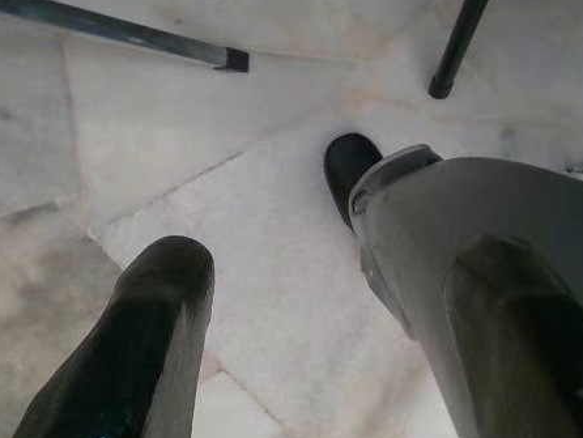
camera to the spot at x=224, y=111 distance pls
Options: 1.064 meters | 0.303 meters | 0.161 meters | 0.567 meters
0.567 meters
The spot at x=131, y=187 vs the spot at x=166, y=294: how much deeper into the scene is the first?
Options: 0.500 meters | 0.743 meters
0.500 meters
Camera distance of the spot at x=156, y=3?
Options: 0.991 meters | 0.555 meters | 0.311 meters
0.555 meters
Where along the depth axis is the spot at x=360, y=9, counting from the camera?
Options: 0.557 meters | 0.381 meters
0.557 meters
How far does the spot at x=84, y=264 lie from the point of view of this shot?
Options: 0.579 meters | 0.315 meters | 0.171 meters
0.579 meters
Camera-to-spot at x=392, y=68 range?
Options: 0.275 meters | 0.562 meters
0.562 meters
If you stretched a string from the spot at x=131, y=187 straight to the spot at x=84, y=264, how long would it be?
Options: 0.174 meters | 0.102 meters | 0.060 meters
0.102 meters
